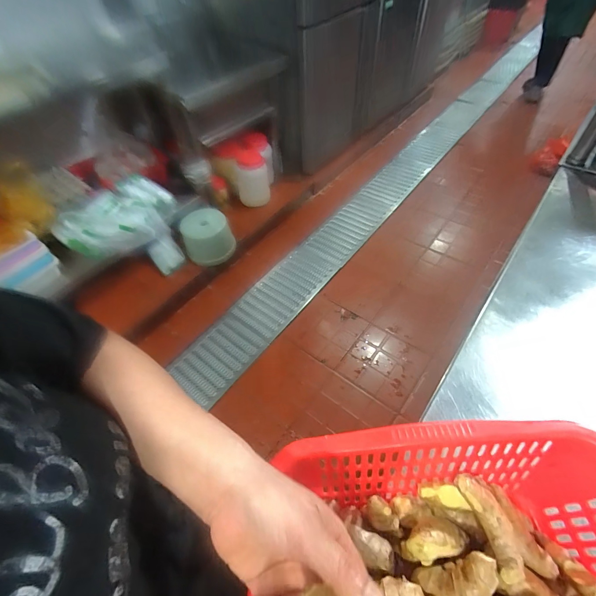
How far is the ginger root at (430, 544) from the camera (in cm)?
31.5
